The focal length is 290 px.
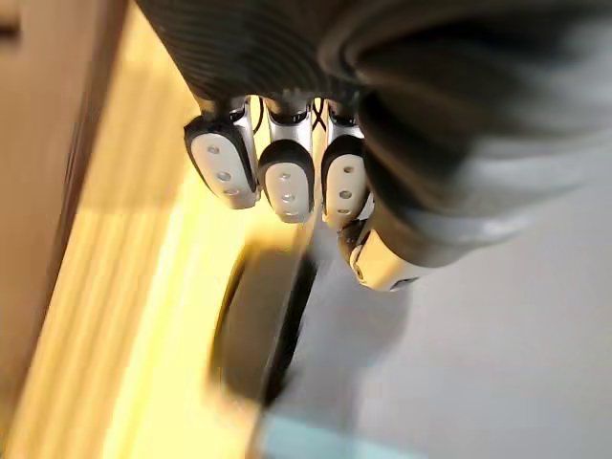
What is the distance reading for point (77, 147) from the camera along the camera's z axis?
0.139 meters

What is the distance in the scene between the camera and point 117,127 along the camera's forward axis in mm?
136

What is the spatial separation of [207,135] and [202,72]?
20 millimetres

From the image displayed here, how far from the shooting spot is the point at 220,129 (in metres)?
0.088

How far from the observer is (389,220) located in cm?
6.7

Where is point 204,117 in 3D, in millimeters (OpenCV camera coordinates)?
(-34, -37, 89)

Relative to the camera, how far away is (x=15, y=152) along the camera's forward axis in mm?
135

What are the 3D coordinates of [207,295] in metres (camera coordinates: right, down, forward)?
(-0.063, 0.034, 0.169)

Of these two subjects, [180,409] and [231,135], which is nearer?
[231,135]

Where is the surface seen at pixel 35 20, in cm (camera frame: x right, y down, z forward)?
(-13.3, -10.3, 13.4)

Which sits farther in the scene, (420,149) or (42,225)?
(42,225)

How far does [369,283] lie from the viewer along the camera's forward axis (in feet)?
0.344

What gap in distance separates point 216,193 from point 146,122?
6.0cm

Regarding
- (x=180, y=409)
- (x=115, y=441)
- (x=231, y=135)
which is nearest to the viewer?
(x=231, y=135)

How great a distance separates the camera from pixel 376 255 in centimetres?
8.8

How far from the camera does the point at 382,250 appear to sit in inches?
3.22

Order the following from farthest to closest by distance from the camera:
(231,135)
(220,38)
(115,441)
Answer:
(115,441), (231,135), (220,38)

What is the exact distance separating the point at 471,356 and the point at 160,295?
545 mm

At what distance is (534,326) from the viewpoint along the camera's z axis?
0.493 metres

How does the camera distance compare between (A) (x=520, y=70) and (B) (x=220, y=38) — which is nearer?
(A) (x=520, y=70)

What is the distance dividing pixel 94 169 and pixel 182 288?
68mm

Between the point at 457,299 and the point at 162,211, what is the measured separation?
0.544 meters
